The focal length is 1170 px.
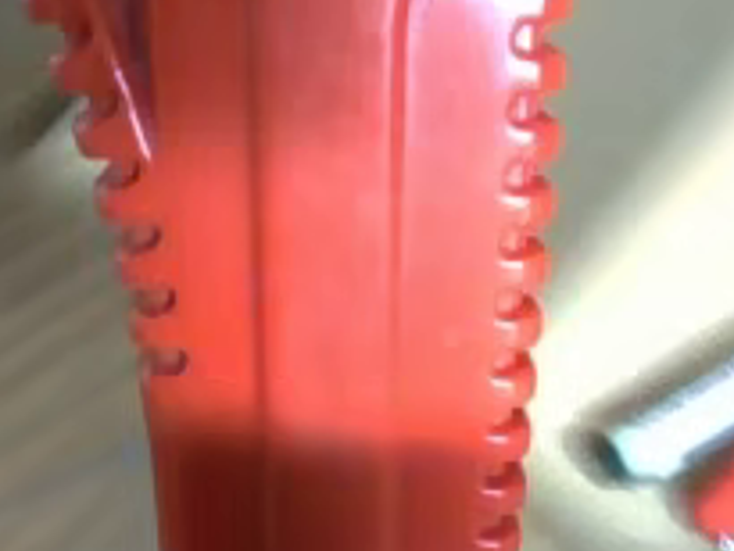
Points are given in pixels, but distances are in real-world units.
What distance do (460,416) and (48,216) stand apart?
0.927 feet

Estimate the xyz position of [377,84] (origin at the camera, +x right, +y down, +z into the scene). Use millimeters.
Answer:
(0, -10, 64)

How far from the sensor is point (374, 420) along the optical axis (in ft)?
0.23

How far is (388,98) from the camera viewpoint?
0.210ft

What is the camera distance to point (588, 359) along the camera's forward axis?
336mm

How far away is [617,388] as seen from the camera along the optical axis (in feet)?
1.10

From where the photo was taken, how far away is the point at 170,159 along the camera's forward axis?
0.212ft

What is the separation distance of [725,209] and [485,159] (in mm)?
298

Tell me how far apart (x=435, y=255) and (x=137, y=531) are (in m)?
0.27

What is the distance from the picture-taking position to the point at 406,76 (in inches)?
2.50

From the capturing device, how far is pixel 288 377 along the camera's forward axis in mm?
69

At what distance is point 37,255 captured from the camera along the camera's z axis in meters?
0.33

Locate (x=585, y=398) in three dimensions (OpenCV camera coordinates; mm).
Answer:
(62, 35, 334)

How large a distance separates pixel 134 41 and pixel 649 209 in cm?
29.6

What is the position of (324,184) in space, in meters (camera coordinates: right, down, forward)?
(-0.003, -0.005, 0.065)

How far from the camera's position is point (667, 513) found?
1.079 ft
